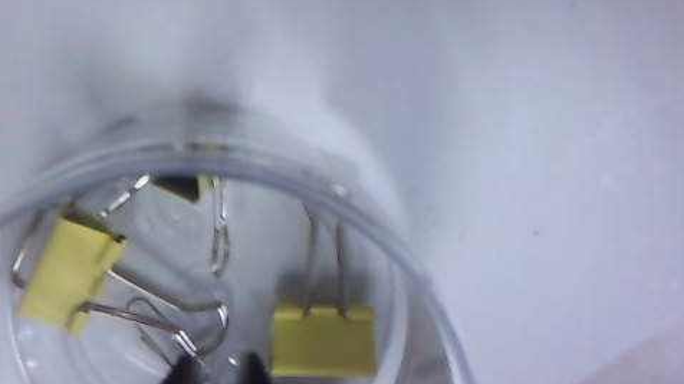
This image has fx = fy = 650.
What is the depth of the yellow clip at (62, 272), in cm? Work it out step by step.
Real span ≈ 1.6 cm
Endpoints: (39, 261), (98, 290)
Apparent span = √((98 − 39)² + (290 − 261)²) = 66 px
Distance from the camera = focal length × real span ÷ apparent span = 650 × 1.6 ÷ 66 = 15.8 cm
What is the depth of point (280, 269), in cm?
16.6
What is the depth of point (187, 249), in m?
0.164
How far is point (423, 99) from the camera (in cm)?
16.4
